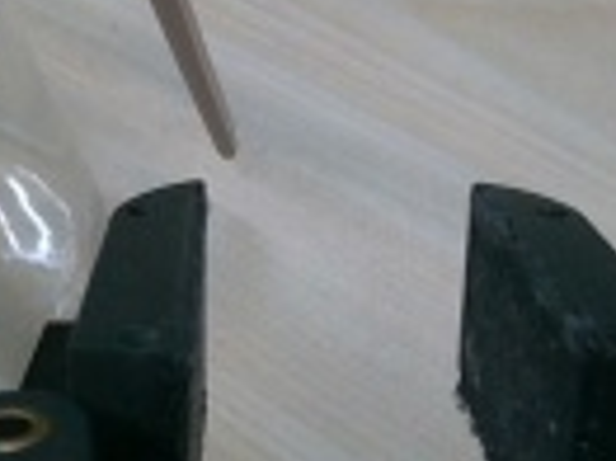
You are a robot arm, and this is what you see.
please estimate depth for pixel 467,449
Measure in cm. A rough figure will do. 19 cm
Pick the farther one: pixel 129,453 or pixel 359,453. pixel 359,453
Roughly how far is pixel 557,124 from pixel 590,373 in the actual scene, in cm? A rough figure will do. 15 cm
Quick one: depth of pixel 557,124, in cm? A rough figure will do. 22 cm
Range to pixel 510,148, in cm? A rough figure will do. 22 cm
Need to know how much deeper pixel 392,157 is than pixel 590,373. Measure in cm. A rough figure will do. 15 cm
